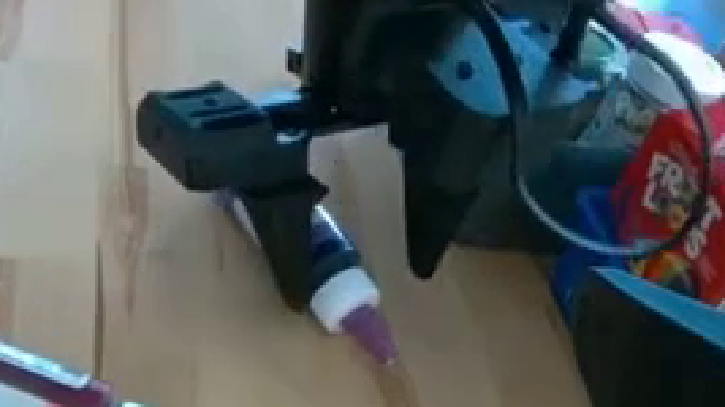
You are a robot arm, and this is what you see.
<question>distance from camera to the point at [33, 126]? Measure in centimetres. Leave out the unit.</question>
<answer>40.6</answer>
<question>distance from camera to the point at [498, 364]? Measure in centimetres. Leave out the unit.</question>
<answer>41.7</answer>
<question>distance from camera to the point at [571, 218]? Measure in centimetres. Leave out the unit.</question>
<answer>45.2</answer>
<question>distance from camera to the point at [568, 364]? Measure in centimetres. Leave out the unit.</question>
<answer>43.3</answer>
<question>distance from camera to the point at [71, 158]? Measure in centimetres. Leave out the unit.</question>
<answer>40.2</answer>
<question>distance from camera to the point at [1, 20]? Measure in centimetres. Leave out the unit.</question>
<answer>45.0</answer>
